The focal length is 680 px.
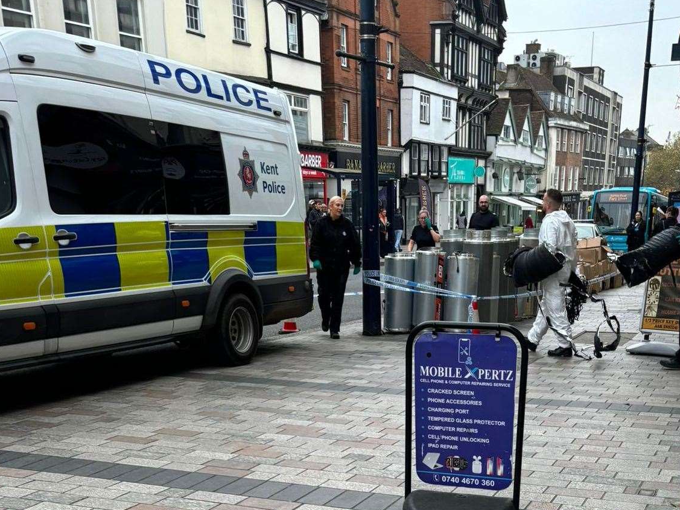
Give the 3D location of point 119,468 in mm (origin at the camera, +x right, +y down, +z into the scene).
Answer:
(-1390, 1350, 4326)

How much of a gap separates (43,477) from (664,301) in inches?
285

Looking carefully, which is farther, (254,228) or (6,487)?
(254,228)

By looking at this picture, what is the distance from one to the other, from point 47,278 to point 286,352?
354 centimetres

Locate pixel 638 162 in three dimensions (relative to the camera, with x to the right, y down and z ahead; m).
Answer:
(9.51, -2.95, 21.39)

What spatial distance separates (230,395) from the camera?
241 inches

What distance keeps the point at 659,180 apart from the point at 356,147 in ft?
162

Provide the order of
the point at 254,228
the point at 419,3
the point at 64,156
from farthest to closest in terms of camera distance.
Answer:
the point at 419,3 → the point at 254,228 → the point at 64,156

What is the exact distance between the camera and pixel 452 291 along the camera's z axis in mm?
9402

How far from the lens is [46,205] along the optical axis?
5.44m

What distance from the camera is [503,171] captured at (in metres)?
54.4

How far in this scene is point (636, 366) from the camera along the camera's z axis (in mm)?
7453

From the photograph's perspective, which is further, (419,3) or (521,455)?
(419,3)

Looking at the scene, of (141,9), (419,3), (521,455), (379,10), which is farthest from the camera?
(419,3)

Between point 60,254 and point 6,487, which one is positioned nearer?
point 6,487

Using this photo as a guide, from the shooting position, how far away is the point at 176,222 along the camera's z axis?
6.63 m

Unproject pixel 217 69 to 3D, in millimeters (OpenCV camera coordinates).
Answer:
(-4198, -6386, 23329)

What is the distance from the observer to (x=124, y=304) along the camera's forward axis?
6.05 m

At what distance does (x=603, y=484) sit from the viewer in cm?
402

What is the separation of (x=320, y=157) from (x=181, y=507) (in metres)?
26.7

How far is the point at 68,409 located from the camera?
5688mm

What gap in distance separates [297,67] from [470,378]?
26.0 m

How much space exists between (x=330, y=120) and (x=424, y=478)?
29015mm
